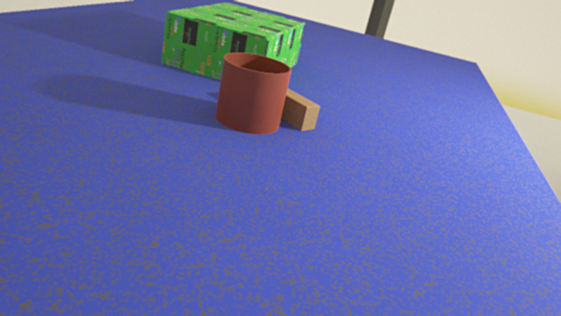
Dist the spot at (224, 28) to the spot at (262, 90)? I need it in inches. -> About 7.1 inches.
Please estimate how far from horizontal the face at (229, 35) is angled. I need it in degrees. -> About 90°.
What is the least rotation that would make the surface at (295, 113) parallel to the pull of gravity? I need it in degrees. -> About 0°.
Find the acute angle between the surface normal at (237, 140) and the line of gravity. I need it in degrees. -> About 0°.
